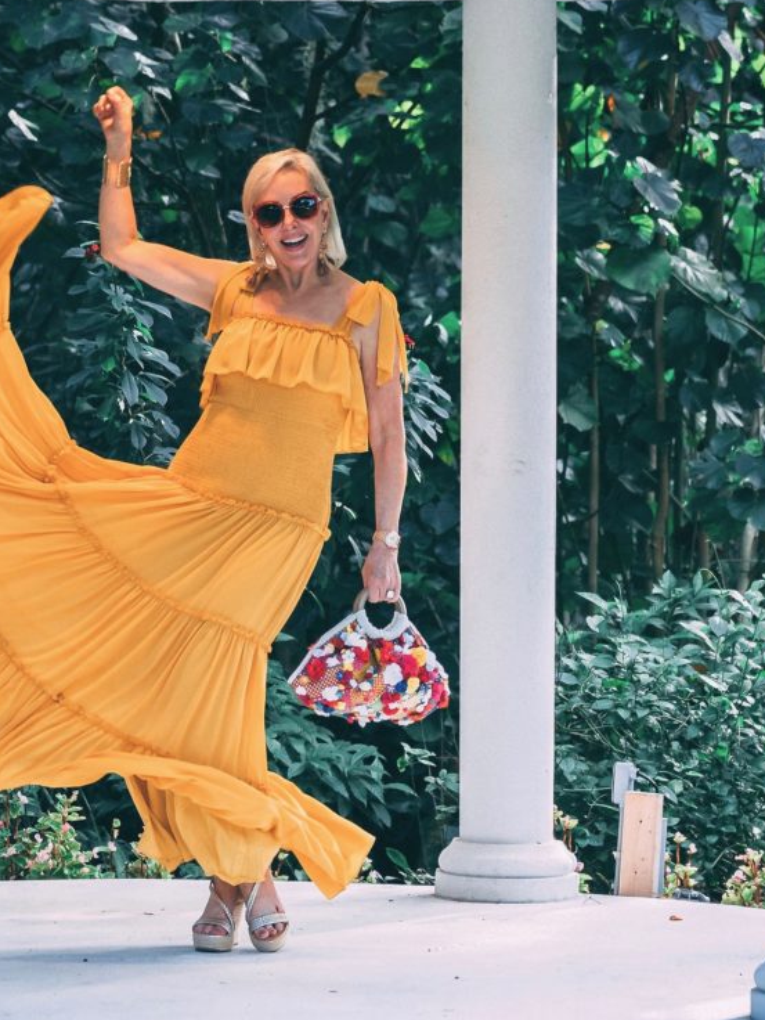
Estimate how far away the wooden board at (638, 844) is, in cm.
1575.9
